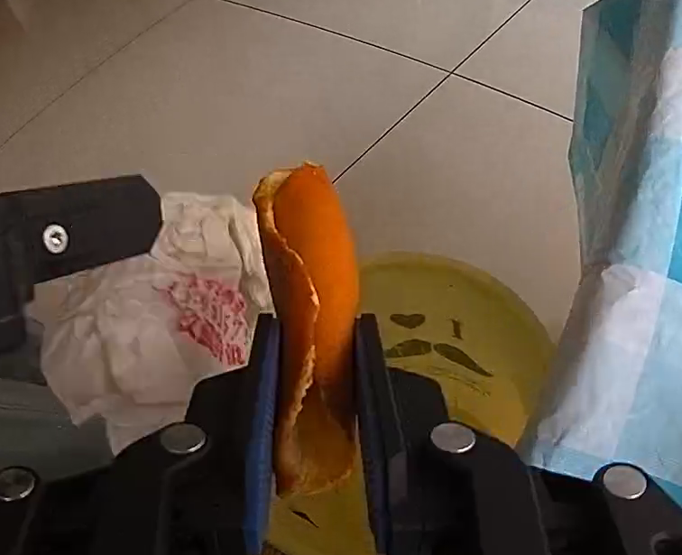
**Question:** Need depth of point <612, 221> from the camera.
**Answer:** 16.5 cm

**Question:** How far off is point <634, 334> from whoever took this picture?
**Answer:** 13.8 cm

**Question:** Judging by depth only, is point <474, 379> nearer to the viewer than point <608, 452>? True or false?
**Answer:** False

